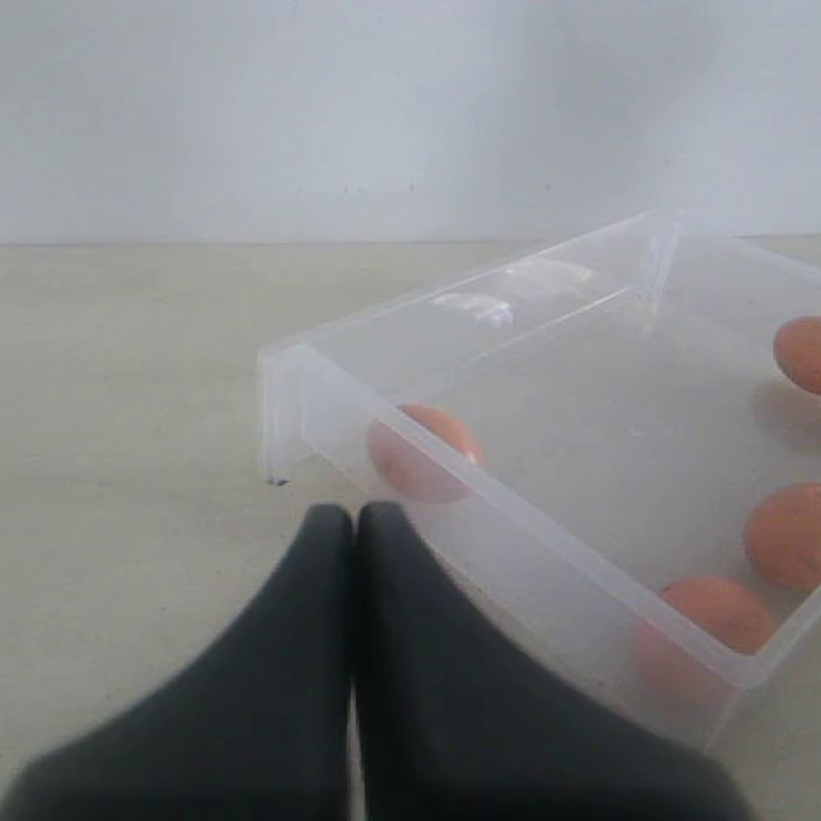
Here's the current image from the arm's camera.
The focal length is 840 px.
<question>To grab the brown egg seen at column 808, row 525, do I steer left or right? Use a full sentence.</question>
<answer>The side of the gripper that the brown egg seen at column 808, row 525 is on is the right.</answer>
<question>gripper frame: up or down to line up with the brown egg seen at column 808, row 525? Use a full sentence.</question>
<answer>To aim directly at the brown egg seen at column 808, row 525, the end effector must shift, in its own frame, down.</answer>
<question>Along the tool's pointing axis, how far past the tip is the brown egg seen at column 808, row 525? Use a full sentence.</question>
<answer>Along the gripper's pointing direction, the brown egg seen at column 808, row 525 lies ahead of the fingertips by 164 mm.</answer>
